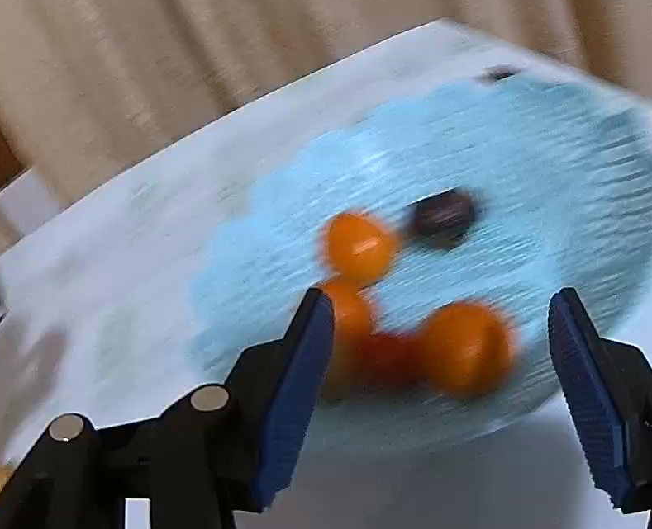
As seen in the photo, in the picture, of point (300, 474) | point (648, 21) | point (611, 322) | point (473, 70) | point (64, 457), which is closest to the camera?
point (64, 457)

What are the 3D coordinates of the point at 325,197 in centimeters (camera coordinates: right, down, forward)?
(-0.1, -3.9, 29.3)

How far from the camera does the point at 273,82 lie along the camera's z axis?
2.596 ft

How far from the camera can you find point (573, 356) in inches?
3.62

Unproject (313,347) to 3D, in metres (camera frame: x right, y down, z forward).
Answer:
(-0.003, 0.018, 0.108)

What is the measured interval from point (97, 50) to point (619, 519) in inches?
28.39

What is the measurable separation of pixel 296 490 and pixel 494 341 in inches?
4.17

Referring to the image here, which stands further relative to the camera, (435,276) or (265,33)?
(265,33)

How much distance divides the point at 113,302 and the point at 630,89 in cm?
90.6

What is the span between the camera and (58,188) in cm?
72.8

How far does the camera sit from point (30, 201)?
0.84m

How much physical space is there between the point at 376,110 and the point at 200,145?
11.40 inches

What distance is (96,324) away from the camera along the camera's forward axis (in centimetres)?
38.1

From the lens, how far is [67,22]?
60.2 centimetres

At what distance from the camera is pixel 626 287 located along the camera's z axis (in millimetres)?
152

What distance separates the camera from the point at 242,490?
0.07 meters

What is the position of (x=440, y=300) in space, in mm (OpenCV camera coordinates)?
(53, 18, 235)

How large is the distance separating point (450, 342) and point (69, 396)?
0.29m

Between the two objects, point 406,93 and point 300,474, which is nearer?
point 300,474

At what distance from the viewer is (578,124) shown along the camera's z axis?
21.3cm

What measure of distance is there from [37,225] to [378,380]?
2.919ft

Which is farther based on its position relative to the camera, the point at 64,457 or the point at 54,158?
the point at 54,158

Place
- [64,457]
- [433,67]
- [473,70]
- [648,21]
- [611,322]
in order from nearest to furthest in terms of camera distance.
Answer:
[64,457] < [611,322] < [473,70] < [433,67] < [648,21]
